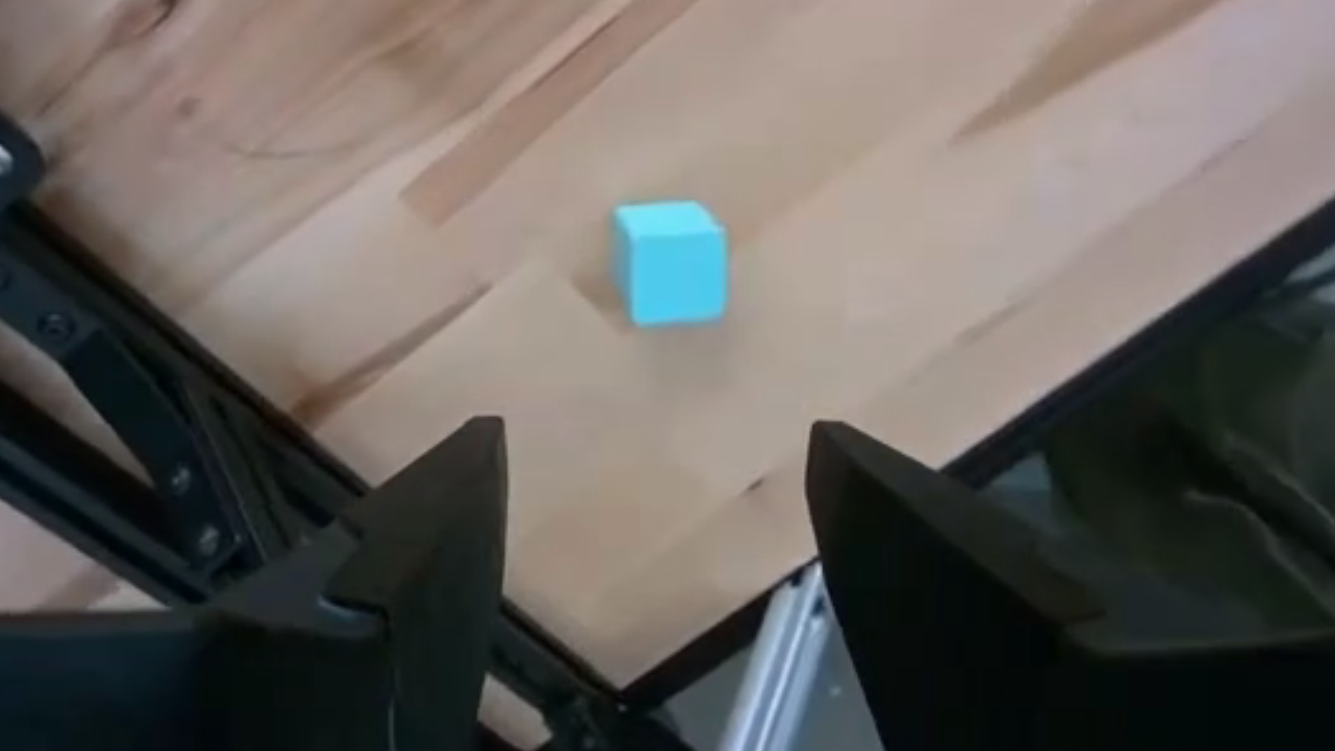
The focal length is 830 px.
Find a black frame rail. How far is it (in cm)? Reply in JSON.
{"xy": [118, 386], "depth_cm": 23.4}
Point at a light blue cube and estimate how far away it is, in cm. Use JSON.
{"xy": [671, 260], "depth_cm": 24.9}
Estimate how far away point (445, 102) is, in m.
0.249
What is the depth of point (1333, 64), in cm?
29.3
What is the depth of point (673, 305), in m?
0.254
